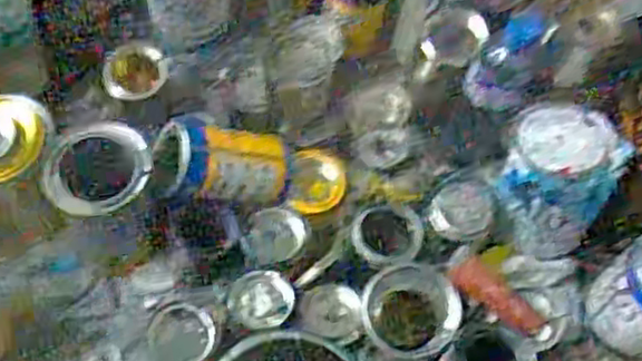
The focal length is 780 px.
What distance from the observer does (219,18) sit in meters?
0.95

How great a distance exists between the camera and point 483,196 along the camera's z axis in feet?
2.69

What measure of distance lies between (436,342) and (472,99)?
0.26 meters

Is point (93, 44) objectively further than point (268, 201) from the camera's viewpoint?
Yes

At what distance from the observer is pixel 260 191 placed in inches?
31.79

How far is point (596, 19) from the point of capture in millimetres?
833

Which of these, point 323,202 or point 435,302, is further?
point 323,202

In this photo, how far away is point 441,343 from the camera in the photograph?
0.76 m

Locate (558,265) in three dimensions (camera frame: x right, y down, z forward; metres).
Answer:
(0.253, 0.095, 0.876)

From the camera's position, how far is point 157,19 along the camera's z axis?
927 mm

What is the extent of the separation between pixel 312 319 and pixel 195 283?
144mm

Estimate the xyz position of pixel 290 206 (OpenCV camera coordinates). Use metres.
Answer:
(-0.035, 0.029, 0.832)

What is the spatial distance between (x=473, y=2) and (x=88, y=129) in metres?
0.44

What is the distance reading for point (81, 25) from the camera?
35.02 inches

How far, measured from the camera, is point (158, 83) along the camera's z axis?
939 mm

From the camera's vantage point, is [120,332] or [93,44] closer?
[120,332]

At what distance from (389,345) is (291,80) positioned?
0.31m

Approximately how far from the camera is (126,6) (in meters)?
0.91

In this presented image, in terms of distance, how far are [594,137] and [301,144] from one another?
0.30 meters

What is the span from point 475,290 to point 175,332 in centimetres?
29.8

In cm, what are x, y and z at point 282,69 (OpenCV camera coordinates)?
(-4.5, -12.0, 87.5)
